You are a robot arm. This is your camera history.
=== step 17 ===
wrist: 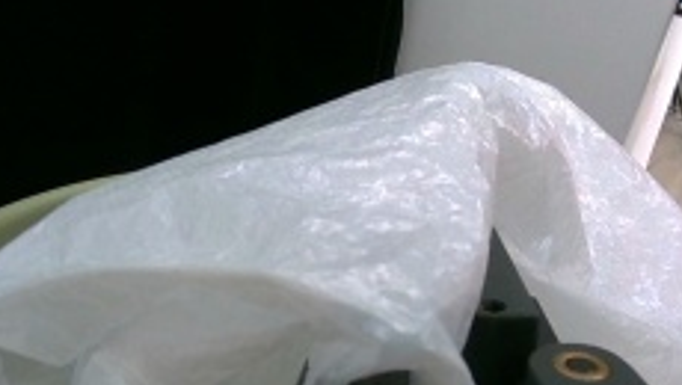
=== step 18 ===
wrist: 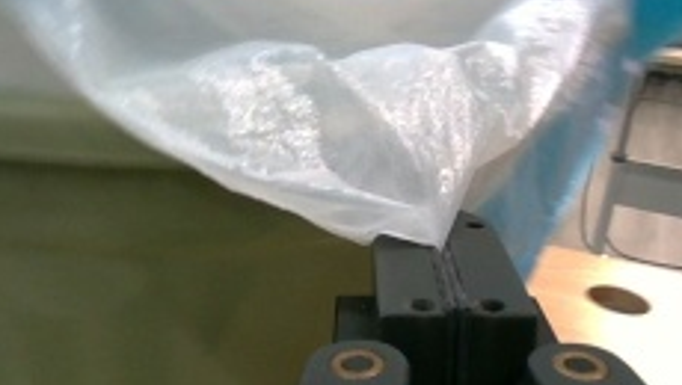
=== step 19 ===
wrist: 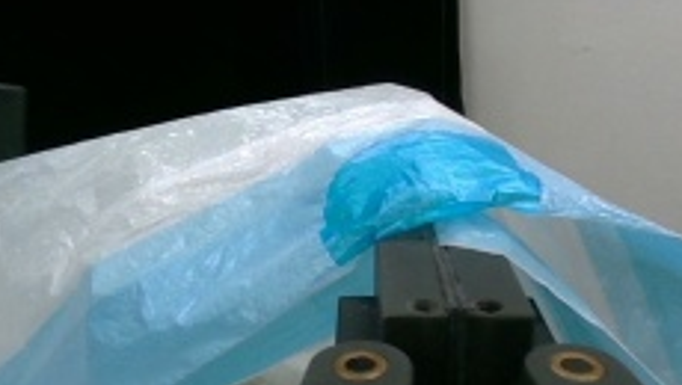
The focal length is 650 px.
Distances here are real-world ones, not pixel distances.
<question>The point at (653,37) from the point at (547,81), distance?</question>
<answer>approx 29.3cm</answer>
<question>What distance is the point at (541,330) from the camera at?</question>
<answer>Looks like 8.3cm.</answer>
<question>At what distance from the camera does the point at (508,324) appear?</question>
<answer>It's roughly 7.9cm from the lens.</answer>
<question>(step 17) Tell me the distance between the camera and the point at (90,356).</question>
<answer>It's roughly 8.9cm from the lens.</answer>
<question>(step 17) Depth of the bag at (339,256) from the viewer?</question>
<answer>It's 7.9cm away.</answer>
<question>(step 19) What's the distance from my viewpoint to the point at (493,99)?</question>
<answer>Approximately 189.2cm.</answer>
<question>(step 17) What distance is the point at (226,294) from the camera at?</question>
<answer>Maybe 8.1cm.</answer>
